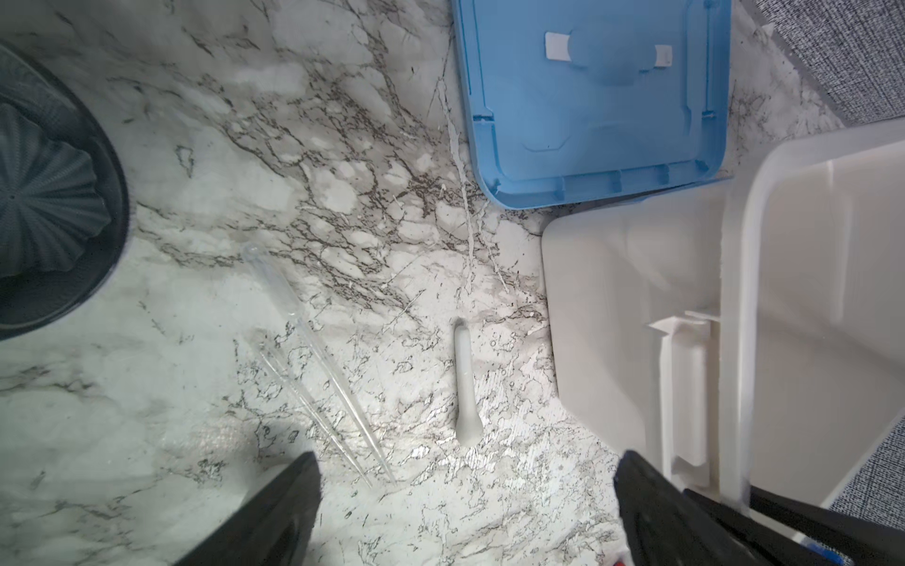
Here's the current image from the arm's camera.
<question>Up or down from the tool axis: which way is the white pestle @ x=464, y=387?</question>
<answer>down</answer>
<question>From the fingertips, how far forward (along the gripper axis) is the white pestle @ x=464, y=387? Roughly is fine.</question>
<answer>15 centimeters</answer>
